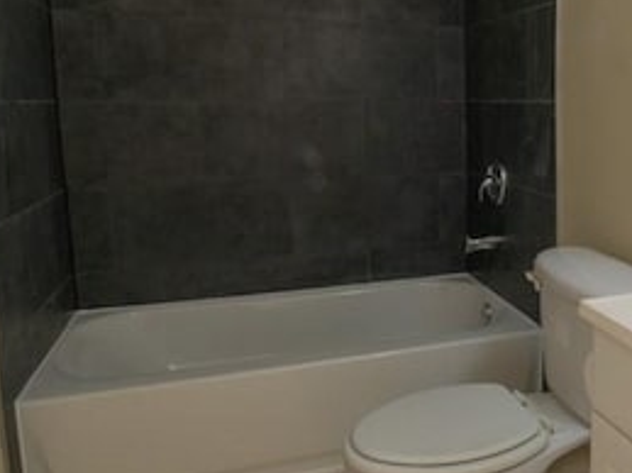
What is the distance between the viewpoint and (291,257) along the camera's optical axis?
2742mm

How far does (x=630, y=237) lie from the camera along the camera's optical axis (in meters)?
1.59

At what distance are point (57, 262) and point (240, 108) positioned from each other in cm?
79

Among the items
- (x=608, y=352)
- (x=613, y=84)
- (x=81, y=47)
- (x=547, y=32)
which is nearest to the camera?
(x=608, y=352)

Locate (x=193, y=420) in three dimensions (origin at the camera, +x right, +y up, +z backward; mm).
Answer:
(-311, -512, -2053)

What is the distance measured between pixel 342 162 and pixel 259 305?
631 mm

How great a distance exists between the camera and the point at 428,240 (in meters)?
2.79

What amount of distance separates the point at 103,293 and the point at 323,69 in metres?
1.13

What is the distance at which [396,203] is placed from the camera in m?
2.74

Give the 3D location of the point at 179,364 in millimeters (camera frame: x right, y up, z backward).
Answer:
(-458, -461, -2678)

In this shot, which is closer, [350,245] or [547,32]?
[547,32]

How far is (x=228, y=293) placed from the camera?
2.74 m

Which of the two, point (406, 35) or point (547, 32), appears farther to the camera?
point (406, 35)

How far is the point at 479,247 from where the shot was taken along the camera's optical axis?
2509 mm

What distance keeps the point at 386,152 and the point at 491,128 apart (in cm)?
46

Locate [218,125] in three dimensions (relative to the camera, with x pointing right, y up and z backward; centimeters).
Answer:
(-32, 41, -262)

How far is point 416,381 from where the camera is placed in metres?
2.12

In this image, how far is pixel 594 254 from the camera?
5.31 ft

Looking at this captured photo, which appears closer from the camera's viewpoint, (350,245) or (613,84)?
(613,84)

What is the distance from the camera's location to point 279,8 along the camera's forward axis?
2555 millimetres

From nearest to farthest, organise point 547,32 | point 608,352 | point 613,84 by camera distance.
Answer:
point 608,352, point 613,84, point 547,32

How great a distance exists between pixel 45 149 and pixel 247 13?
81 cm

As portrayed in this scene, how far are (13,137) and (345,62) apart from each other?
1.14m
